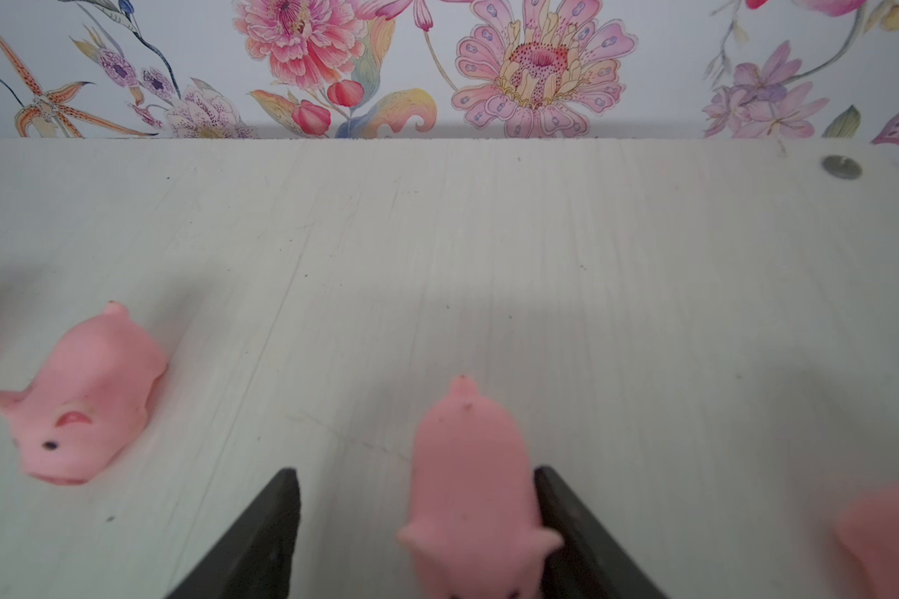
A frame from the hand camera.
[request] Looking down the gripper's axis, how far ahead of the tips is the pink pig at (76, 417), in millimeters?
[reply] 12 mm forward.
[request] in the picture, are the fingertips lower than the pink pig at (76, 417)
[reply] Yes.
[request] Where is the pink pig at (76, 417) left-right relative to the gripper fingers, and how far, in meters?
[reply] 0.094 m left to line up with the pink pig at (76, 417).
